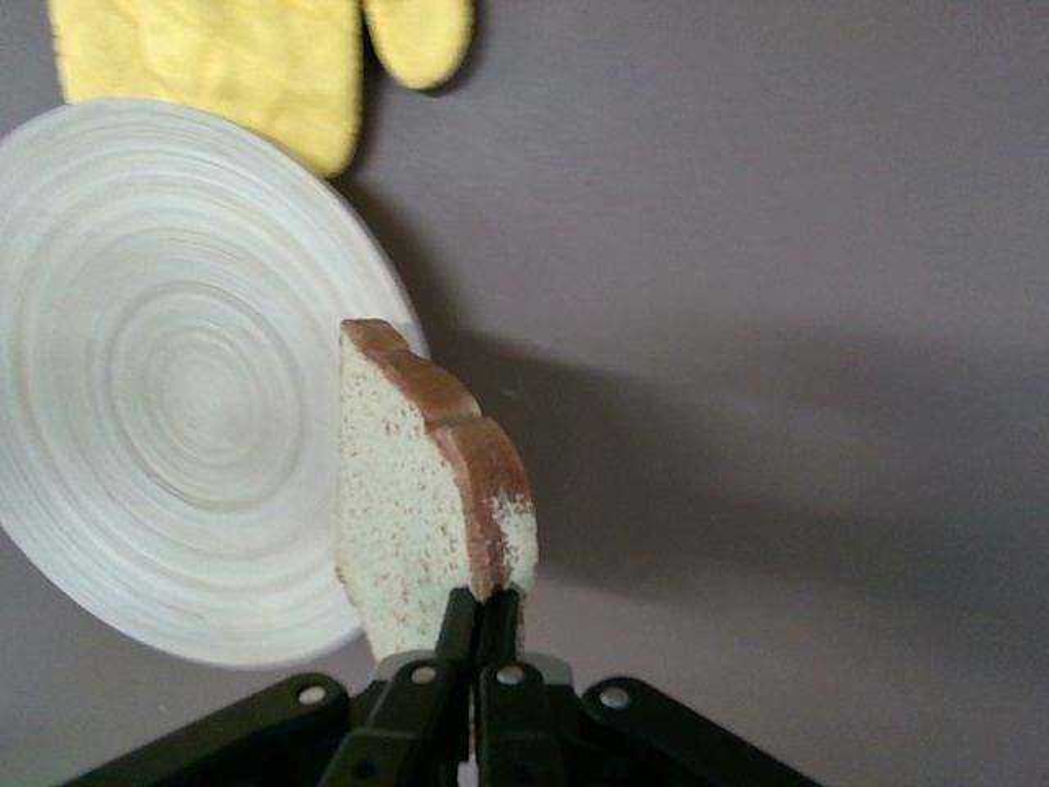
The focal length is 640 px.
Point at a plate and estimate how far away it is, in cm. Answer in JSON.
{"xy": [184, 271], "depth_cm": 33.4}
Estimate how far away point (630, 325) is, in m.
0.297
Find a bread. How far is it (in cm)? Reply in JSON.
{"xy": [435, 495], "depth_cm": 15.9}
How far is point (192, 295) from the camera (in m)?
0.338
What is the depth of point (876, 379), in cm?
27.8
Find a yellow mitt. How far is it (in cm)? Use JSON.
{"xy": [271, 66], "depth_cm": 28.4}
